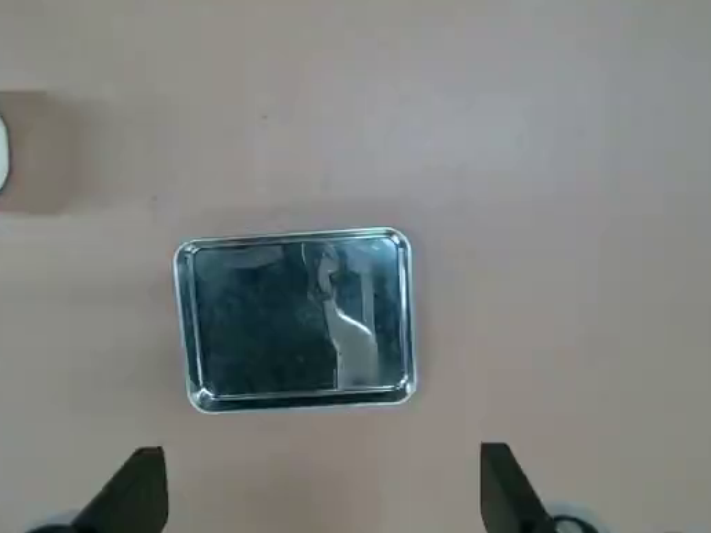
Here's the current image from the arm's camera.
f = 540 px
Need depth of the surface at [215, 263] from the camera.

That's 0.608 metres.

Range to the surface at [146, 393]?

Estimated at 0.637 metres.

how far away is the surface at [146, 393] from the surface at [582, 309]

About 0.521 metres, straight-line.

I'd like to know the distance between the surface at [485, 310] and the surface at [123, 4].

Approximately 0.527 metres.

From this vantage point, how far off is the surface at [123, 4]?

Its depth is about 0.575 metres.

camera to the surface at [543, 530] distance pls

Estimated at 0.099 metres.

